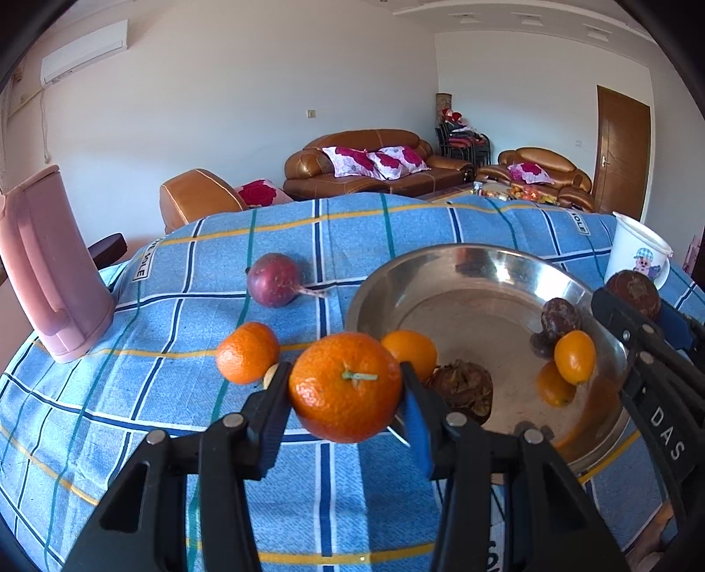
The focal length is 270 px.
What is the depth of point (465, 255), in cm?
25.3
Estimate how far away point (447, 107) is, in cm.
326.4
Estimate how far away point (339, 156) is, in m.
2.138
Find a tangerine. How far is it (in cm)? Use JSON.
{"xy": [346, 382], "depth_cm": 9.1}
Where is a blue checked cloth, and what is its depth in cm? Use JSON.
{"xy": [331, 507], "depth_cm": 10.9}
